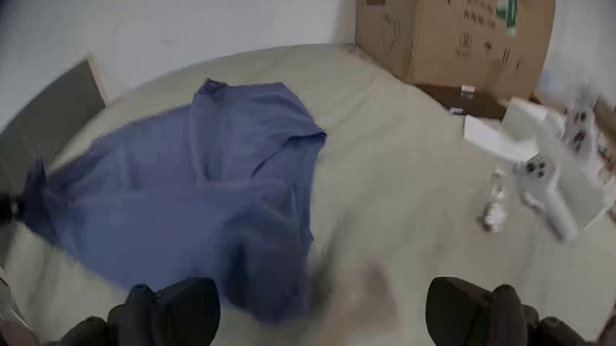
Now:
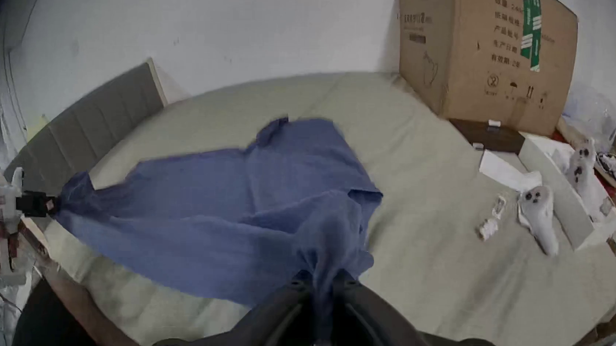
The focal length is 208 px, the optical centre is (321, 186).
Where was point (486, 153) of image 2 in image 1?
[468, 118]
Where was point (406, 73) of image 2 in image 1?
[363, 42]
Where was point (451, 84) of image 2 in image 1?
[418, 43]
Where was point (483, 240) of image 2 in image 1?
[492, 231]
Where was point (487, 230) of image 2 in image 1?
[495, 218]
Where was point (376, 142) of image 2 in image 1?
[328, 109]
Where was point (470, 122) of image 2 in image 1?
[441, 88]
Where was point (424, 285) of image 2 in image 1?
[419, 317]
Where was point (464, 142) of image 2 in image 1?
[438, 108]
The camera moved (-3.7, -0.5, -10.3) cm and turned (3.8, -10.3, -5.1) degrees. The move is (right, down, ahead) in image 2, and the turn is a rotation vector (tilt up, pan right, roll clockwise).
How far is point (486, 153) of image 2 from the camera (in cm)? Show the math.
Same point in image 1: (468, 118)
Lens distortion: too large to triangulate
Depth ≈ 36.9 cm
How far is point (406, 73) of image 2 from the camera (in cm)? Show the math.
Same point in image 1: (363, 42)
Lens distortion: too large to triangulate
Depth ≈ 81.1 cm
